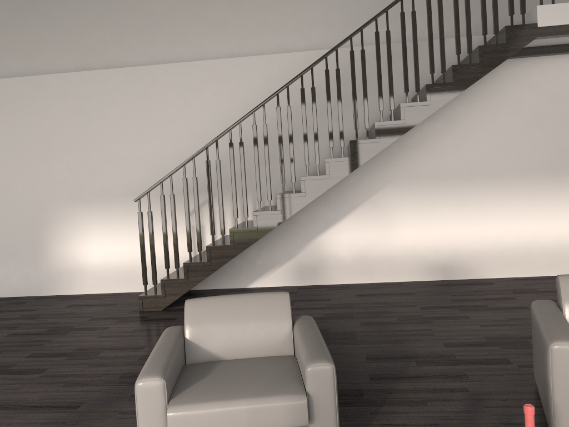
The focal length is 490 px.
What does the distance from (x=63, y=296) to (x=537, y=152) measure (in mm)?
6418

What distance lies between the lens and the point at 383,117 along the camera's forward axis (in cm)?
620

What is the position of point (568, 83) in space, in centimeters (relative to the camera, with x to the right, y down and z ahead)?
(344, -134, 595)

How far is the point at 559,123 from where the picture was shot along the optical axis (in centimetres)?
598

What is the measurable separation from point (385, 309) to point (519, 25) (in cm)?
322

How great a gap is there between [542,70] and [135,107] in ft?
16.9

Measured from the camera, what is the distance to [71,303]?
20.3 feet

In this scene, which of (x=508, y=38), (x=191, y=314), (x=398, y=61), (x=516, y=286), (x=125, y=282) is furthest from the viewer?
(x=125, y=282)

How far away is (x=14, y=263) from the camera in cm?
680

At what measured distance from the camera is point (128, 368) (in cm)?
385

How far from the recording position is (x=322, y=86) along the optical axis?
20.5ft

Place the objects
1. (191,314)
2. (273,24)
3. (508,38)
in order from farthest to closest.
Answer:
(273,24) > (508,38) > (191,314)

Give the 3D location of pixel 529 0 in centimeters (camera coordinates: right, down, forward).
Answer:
(344, -271, 691)

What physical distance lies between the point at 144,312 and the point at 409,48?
4475mm

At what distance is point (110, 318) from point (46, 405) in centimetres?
213

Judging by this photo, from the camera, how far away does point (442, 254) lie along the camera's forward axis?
619 centimetres

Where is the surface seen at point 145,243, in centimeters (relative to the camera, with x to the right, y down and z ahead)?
(-186, 65, 659)

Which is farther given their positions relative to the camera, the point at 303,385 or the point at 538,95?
the point at 538,95

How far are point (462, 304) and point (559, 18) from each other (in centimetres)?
307

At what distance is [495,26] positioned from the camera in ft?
16.7

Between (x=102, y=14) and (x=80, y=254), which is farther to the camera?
(x=102, y=14)

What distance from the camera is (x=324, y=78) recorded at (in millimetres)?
6258

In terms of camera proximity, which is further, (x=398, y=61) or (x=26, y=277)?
(x=26, y=277)
